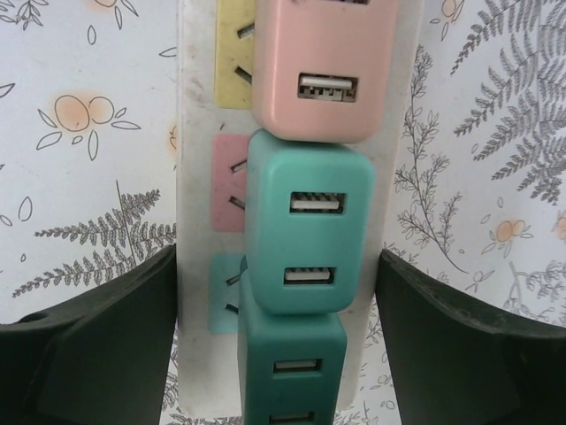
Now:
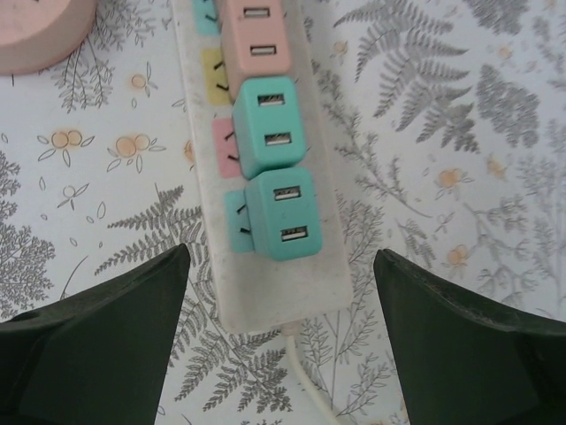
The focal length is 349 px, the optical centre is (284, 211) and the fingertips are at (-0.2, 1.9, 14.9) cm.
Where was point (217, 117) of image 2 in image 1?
[226, 130]
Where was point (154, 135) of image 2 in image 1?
[122, 103]
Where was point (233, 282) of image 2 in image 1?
[202, 368]
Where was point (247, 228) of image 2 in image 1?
[235, 306]
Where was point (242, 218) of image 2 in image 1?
[231, 292]
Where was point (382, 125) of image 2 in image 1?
[460, 147]
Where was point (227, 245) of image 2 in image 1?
[204, 322]
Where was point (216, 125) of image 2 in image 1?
[220, 143]
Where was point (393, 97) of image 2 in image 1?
[490, 110]
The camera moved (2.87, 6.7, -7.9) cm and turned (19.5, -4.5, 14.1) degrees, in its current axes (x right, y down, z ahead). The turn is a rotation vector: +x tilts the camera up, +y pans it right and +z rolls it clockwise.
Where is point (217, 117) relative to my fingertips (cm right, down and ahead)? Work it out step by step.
In image 1: (226, 130)
Lens distortion: small
Without the rotation = (226, 130) rotated by (-19.5, 4.5, -14.1) degrees = (251, 262)
Parallax in y = 262 − 117 = 145 px
Pixels from centre = 262 − 211 = 51 px
Depth = (focal length × move down − pixels from centre × move ahead) / parallax = (349 × 6.7 − 51 × (-7.9)) / 145 = (2338.3 − (-402.9)) / 145 = 2741.2 / 145 = 18.9 cm
Right of the camera = (x − centre x) × depth / focal length = (217 − 284) × 18.9 / 349 = -3.6 cm
Down from the camera = (y − centre y) × depth / focal length = (117 − 211) × 18.9 / 349 = -5.1 cm
Offset = (right, down, depth) − fingertips = (-3.6, -5.1, 18.9) − (-0.2, 1.9, 14.9) = (-3.4, -7.0, 4.0) cm
Is that point where the fingertips would close? no
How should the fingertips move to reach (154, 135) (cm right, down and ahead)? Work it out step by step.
In image 1: (122, 103)
Lens distortion: small
Without the rotation = (122, 103) rotated by (-19.5, 4.5, -14.1) degrees = (152, 262)
Parallax in y = 262 − 135 = 127 px
Pixels from centre = 262 − 211 = 51 px
Depth = (focal length × move down − pixels from centre × move ahead) / parallax = (349 × 6.7 − 51 × (-7.9)) / 127 = (2338.3 − (-402.9)) / 127 = 2741.2 / 127 = 21.6 cm
Right of the camera = (x − centre x) × depth / focal length = (154 − 284) × 21.6 / 349 = -8.0 cm
Down from the camera = (y − centre y) × depth / focal length = (135 − 211) × 21.6 / 349 = -4.7 cm
Offset = (right, down, depth) − fingertips = (-8.0, -4.7, 21.6) − (-0.2, 1.9, 14.9) = (-7.8, -6.6, 6.7) cm
Is that point where the fingertips would close? no
